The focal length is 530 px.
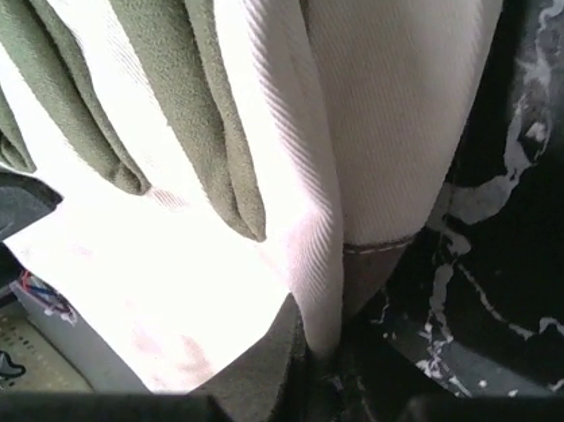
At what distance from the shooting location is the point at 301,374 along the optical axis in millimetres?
87

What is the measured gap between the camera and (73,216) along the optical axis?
153 millimetres

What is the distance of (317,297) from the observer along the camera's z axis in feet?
0.31

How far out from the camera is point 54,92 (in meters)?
0.12

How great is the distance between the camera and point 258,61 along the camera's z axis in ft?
0.24

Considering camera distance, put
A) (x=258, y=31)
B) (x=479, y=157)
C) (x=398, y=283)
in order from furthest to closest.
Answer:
1. (x=398, y=283)
2. (x=479, y=157)
3. (x=258, y=31)

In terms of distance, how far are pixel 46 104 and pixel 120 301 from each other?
71 millimetres

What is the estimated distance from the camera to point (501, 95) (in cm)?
8.8

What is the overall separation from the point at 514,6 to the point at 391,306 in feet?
0.28

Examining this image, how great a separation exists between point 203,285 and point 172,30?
7.8 centimetres

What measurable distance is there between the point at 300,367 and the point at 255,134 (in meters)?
0.04

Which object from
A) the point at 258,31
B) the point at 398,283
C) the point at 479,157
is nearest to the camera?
the point at 258,31

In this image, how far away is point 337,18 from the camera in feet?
0.26

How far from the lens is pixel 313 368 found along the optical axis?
0.10 metres

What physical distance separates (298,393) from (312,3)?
57 mm

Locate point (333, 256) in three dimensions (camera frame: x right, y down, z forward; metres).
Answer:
(0.009, 0.008, 0.091)

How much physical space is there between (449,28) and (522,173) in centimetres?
3.2

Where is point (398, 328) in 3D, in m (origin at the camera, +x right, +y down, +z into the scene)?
(0.033, 0.033, 0.146)

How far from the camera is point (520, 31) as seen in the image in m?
0.08

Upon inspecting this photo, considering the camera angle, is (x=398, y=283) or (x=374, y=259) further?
(x=398, y=283)

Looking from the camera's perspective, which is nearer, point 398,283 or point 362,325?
point 362,325

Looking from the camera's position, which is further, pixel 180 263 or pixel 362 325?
pixel 180 263

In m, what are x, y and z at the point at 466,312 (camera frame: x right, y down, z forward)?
(0.044, 0.024, 0.122)
